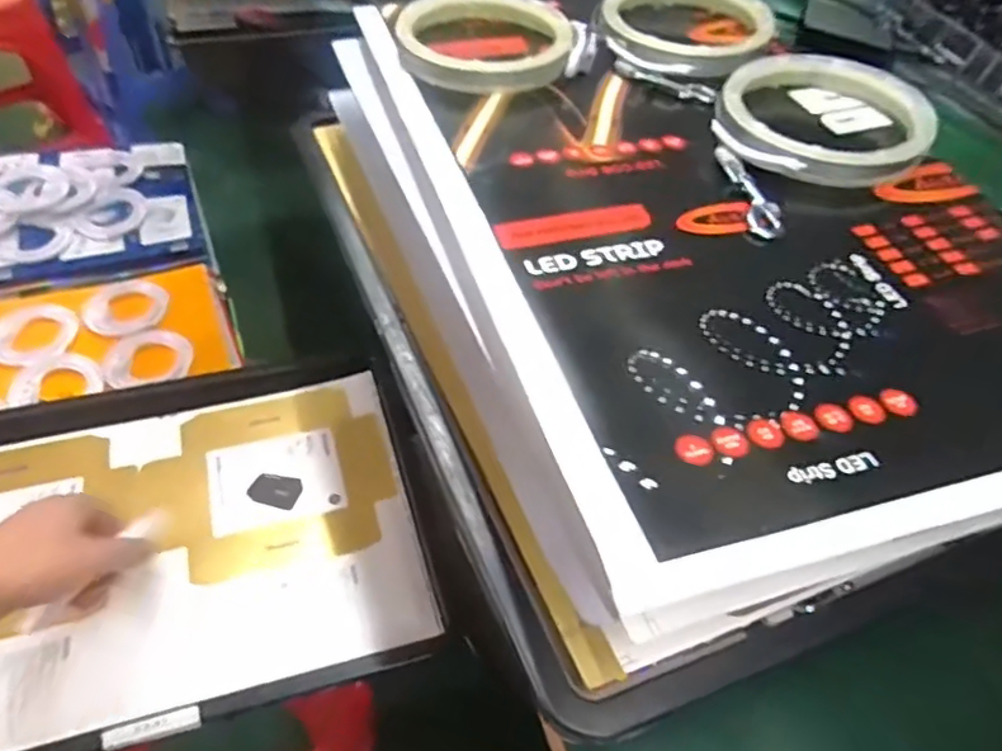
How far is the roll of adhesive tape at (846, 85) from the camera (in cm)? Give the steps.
Endpoints: (717, 98), (935, 141)
Physical span ≈ 13.9 cm
Span in pixels = sqrt((935 - 717)^2 + (141 - 98)^2) = 222 px
Focal length ≈ 710 px
Depth = focal length * physical span / span in pixels = 710 * 13.9 / 222 = 44.5 cm
